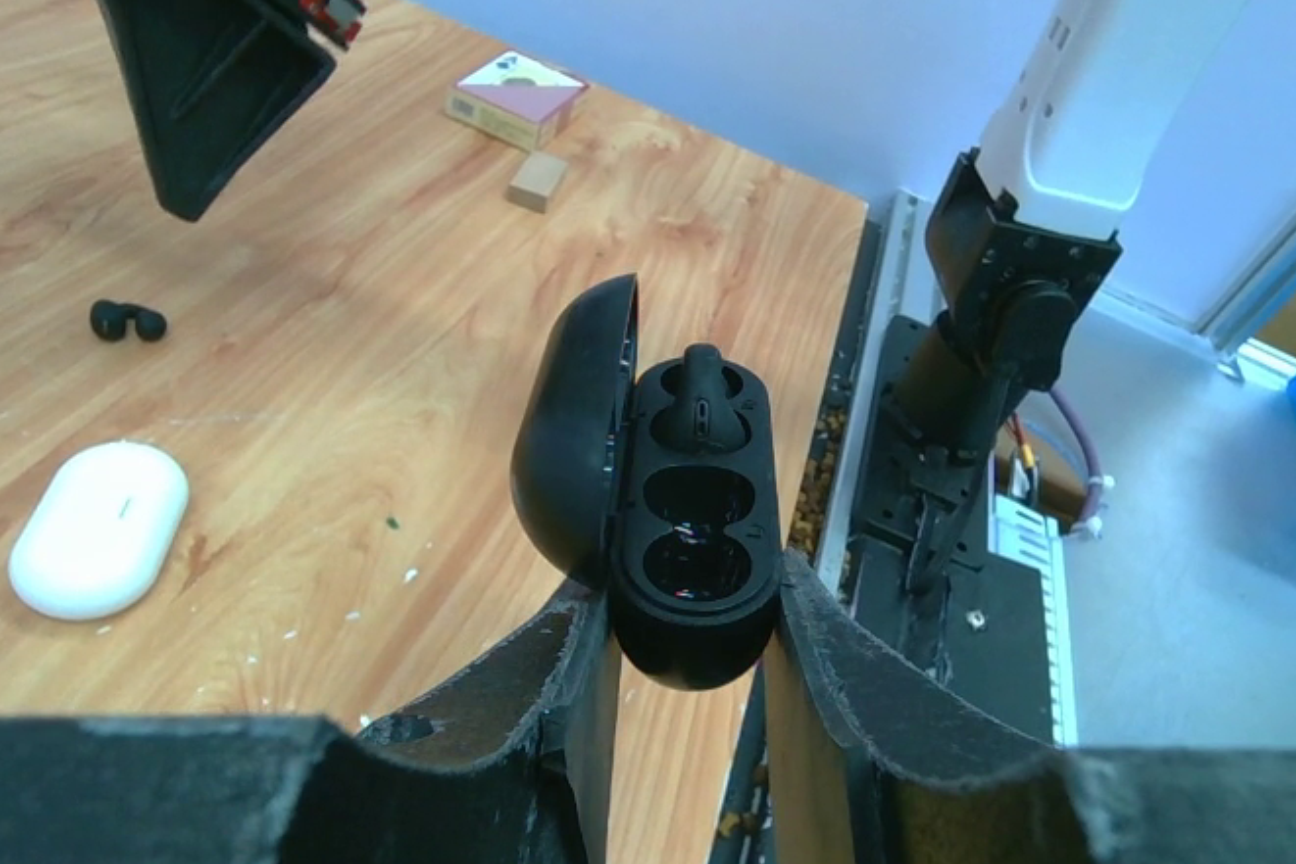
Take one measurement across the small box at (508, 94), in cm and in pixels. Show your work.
Actual size ≈ 7.1 cm
Opposite edges: (467, 76), (567, 121)
Size in the image = √((567 - 467)² + (121 - 76)²) = 110 px
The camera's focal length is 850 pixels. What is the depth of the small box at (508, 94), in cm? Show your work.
Depth = focal length × actual size / size in the image = 850 × 7.1 / 110 = 54.9 cm
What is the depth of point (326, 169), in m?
0.474
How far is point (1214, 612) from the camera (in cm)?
45.8
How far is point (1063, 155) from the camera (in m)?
0.346
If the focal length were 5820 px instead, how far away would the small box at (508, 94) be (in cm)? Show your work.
Depth = focal length × actual size / size in the image = 5820 × 7.1 / 110 = 375.7 cm
